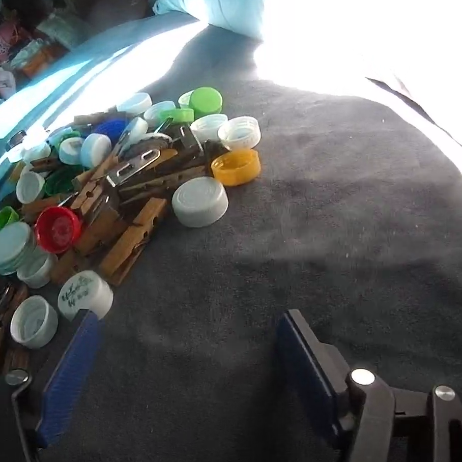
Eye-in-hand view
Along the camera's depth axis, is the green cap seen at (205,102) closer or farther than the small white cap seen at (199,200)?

Farther

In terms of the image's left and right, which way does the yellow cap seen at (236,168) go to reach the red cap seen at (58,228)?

Left

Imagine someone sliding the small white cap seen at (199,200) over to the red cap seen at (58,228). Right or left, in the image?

Left

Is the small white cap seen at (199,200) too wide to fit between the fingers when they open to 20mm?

Yes

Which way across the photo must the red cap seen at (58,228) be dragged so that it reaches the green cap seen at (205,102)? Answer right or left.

Right

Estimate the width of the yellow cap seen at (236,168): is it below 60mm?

Yes

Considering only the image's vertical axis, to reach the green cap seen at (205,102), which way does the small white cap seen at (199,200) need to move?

Up

